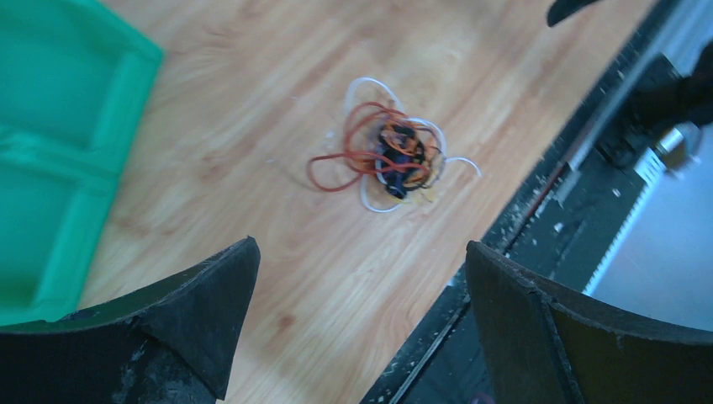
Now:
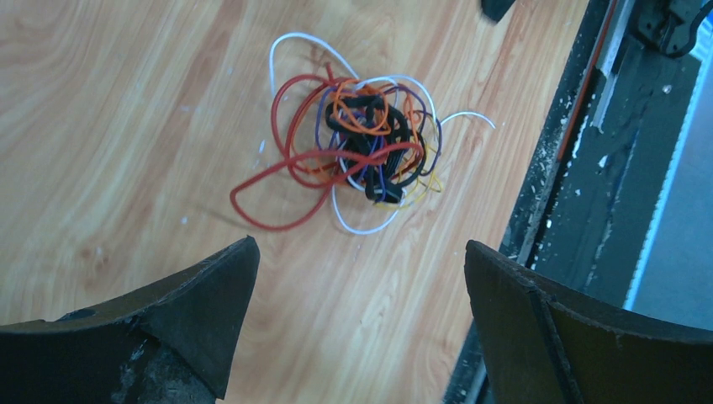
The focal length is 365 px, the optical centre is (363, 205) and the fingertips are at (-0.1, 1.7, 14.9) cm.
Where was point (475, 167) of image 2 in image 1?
[463, 197]
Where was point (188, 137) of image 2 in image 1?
[290, 114]
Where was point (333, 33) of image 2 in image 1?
[394, 84]
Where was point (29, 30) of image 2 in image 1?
[229, 31]
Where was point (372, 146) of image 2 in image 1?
[399, 159]
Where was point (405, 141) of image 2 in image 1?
[420, 164]
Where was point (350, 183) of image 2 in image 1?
[377, 176]
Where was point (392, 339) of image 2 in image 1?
[372, 292]
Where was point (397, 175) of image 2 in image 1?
[407, 182]
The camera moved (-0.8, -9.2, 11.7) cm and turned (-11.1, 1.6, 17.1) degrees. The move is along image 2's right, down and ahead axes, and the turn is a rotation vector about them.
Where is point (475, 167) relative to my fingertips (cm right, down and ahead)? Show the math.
In image 1: (463, 197)
Lens distortion: small
Without the rotation = (463, 197) rotated by (11.1, -1.6, -17.1) degrees = (438, 98)
Parallax in y = 98 − 167 = -69 px
Pixels from centre = 98 − 205 = -107 px
Depth = (focal length × move down − pixels from centre × move ahead) / parallax = (365 × (-9.2) − (-107) × 11.7) / (-69) = (-3358 − (-1251.9)) / (-69) = -2106.1 / (-69) = 30.5 cm
Right of the camera = (x − centre x) × depth / focal length = (475 − 363) × 30.5 / 365 = 9.4 cm
Down from the camera = (y − centre y) × depth / focal length = (167 − 205) × 30.5 / 365 = -3.2 cm
Offset = (right, down, depth) − fingertips = (9.4, -3.2, 30.5) − (-0.1, 1.7, 14.9) = (9.5, -4.9, 15.6) cm
If I closed now, would that point be between the fingertips? no
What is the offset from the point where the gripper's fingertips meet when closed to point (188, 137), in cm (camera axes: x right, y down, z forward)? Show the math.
In image 1: (290, 114)
Lens distortion: small
Without the rotation = (290, 114) rotated by (11.1, -1.6, -17.1) degrees = (238, 64)
Parallax in y = 64 − 137 = -73 px
Pixels from centre = 64 − 205 = -141 px
Depth = (focal length × move down − pixels from centre × move ahead) / parallax = (365 × (-9.2) − (-141) × 11.7) / (-73) = (-3358 − (-1649.7)) / (-73) = -1708.3 / (-73) = 23.4 cm
Right of the camera = (x − centre x) × depth / focal length = (188 − 363) × 23.4 / 365 = -11.2 cm
Down from the camera = (y − centre y) × depth / focal length = (137 − 205) × 23.4 / 365 = -4.4 cm
Offset = (right, down, depth) − fingertips = (-11.2, -4.4, 23.4) − (-0.1, 1.7, 14.9) = (-11.1, -6.1, 8.5) cm
If I closed now, would that point be between the fingertips? no
